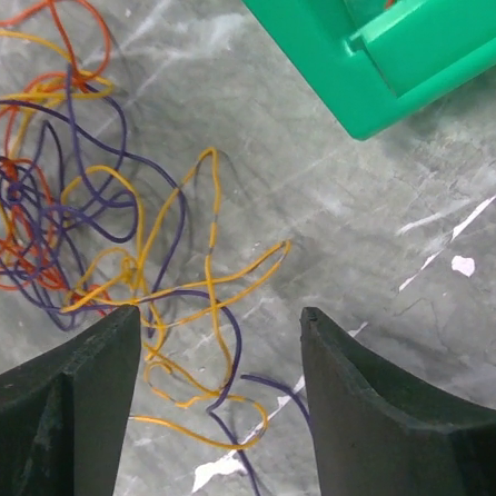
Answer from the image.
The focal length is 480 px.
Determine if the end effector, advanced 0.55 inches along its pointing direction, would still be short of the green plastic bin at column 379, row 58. yep
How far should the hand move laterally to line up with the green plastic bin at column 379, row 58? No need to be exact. 0.04 meters right
